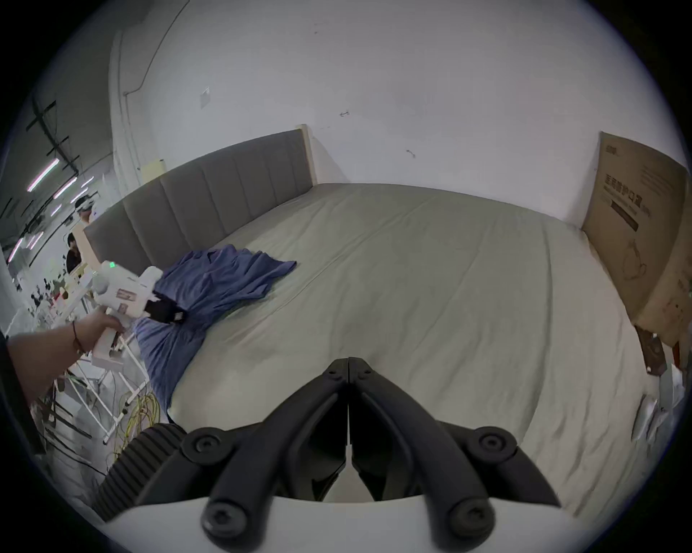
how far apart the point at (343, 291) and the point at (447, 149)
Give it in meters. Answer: Taking depth into account, the point at (343, 291) and the point at (447, 149) are 0.809 meters apart.
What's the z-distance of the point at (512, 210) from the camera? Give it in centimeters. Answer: Along the camera's viewing axis, the point at (512, 210) is 62.4 centimeters out.
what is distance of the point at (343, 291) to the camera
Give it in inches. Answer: The camera is separated from the point at (343, 291) by 16.0 inches.
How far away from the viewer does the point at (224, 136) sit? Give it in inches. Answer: Along the camera's viewing axis, the point at (224, 136) is 49.1 inches out.
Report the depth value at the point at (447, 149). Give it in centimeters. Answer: The point at (447, 149) appears at a camera distance of 71.9 centimeters.
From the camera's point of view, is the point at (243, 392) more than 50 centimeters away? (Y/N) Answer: N
